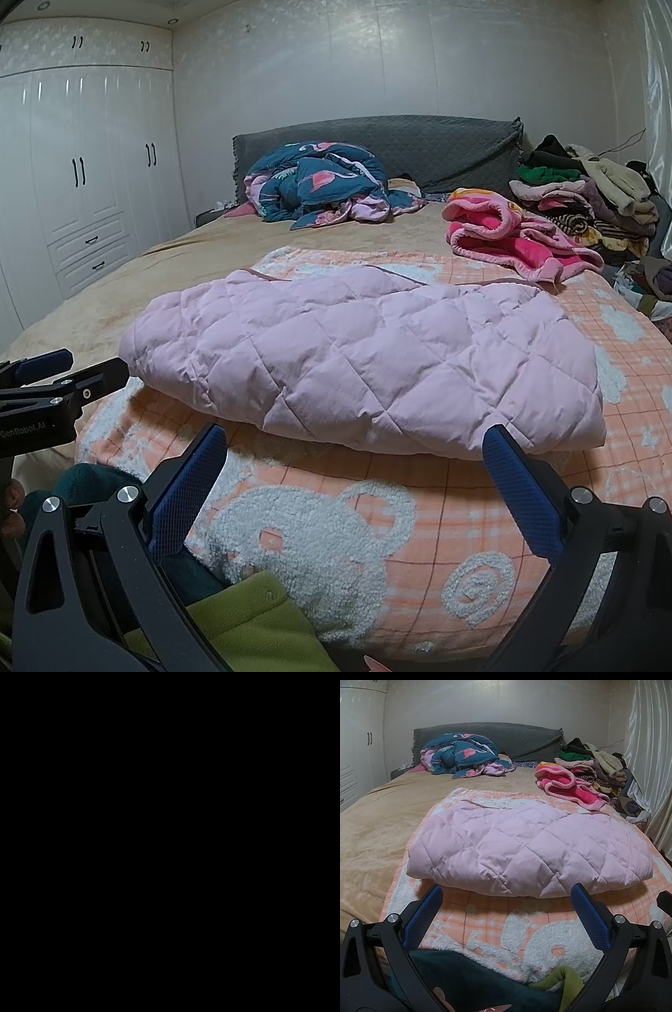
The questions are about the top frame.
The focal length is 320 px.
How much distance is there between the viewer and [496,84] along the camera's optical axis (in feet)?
5.100

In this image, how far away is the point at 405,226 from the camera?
121.9 centimetres

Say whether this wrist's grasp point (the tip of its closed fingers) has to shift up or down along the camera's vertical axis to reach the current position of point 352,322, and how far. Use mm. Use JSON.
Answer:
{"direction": "up", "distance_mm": 52}

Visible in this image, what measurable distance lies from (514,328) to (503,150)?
81.46 inches

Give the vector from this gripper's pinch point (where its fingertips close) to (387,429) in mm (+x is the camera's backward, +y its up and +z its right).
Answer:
(-128, -41, 34)

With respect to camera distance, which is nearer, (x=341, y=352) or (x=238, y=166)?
(x=341, y=352)

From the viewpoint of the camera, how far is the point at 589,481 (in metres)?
0.219

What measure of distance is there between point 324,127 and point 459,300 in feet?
7.316

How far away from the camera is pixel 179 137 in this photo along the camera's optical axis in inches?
94.53

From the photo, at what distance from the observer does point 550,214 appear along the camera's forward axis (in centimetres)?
136.3

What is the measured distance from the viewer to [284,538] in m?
0.247

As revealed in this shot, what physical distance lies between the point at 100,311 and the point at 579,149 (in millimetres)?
2608

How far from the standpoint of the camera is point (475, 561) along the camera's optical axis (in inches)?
7.87

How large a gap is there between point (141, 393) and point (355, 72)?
2.576 meters

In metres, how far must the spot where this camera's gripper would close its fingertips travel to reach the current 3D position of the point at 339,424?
0.147

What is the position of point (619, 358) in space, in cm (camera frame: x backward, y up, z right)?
(-36.2, -3.6, 45.9)

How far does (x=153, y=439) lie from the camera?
346 mm

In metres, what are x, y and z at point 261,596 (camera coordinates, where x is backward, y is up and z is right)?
(-0.194, -0.217, -0.066)

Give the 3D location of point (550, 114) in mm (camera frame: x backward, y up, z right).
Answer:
(-1506, 1666, 1556)

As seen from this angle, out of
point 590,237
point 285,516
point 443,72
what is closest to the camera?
point 285,516

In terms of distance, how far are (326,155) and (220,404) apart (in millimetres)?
1624

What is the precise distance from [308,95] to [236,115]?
0.685 metres

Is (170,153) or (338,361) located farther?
(170,153)

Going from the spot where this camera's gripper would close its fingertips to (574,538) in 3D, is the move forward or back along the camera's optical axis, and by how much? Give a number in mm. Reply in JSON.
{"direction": "back", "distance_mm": 82}

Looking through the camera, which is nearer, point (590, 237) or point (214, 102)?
point (590, 237)

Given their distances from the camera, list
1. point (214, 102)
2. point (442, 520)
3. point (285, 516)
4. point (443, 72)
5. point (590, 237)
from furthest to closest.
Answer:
point (214, 102)
point (443, 72)
point (590, 237)
point (285, 516)
point (442, 520)

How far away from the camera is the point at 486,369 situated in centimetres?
27.2
